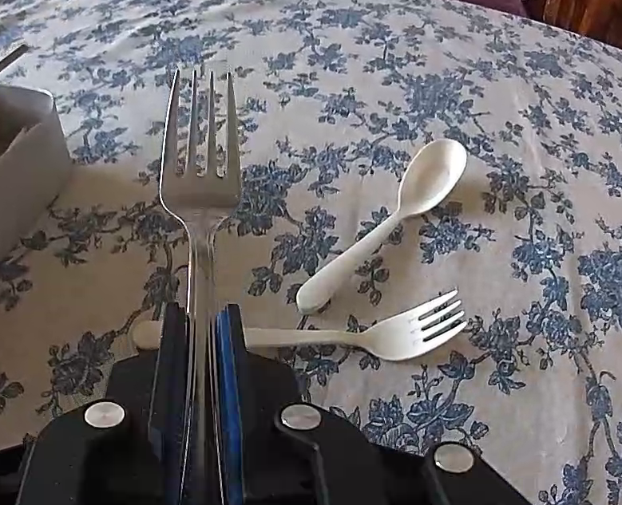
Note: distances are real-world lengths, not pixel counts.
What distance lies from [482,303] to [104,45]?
1.330 feet

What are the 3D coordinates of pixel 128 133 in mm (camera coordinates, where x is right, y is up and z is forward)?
(-126, 82, 318)

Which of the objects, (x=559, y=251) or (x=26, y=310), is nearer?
(x=26, y=310)

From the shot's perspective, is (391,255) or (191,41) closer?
(391,255)

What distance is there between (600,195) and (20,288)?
1.258ft

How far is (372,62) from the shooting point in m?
0.42

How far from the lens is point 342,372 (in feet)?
0.71

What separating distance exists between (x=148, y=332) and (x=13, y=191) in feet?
0.36

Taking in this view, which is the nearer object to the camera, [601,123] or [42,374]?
[42,374]

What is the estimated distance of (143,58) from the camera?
400 millimetres

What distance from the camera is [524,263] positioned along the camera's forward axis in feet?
0.88

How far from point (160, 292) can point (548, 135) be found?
1.061 feet

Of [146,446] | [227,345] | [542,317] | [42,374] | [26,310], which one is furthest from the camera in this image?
[542,317]

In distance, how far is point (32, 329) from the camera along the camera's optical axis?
0.21m

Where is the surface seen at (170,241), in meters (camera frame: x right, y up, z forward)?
(-0.075, 0.006, 0.257)

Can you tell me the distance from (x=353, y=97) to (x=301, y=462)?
335 mm

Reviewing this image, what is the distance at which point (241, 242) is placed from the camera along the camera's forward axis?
262 mm

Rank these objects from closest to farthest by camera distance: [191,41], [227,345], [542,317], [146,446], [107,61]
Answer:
[146,446], [227,345], [542,317], [107,61], [191,41]

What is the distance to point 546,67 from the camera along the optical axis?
46.1 centimetres

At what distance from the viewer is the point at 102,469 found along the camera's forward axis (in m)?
0.07

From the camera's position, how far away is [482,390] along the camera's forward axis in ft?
0.70

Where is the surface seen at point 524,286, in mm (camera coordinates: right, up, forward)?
(121, -21, 258)

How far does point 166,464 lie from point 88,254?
0.653 feet
